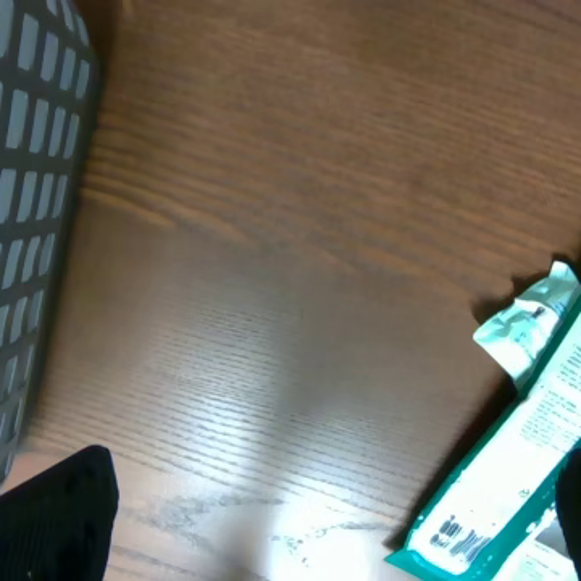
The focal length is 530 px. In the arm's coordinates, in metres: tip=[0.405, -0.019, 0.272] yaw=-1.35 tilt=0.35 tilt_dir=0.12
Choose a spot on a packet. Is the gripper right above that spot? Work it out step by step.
Packet: at (514, 336)
Spot straight below the gripper: (316, 294)
Offset right in the picture ≈ 0.135 m
Offset up in the picture ≈ -0.025 m
Picture right, in the arm's axes = (cos(yaw), sin(yaw)) = (cos(-1.35), sin(-1.35)) = (0.219, -0.976)
Picture up, in the arm's axes = (-sin(yaw), cos(yaw)) = (0.976, 0.219)
Move = offset right · picture right + offset up · picture up = 0.135 · (0.219, -0.976) + (-0.025) · (0.976, 0.219) = (0.005, -0.137) m
Target = tip + move = (0.405, -0.019) + (0.005, -0.137) = (0.410, -0.156) m
Length of the move = √(0.005² + (-0.137)²) = 0.137 m
Lined up (within 0.02 m)? 0.137 ≥ 0.02, so no
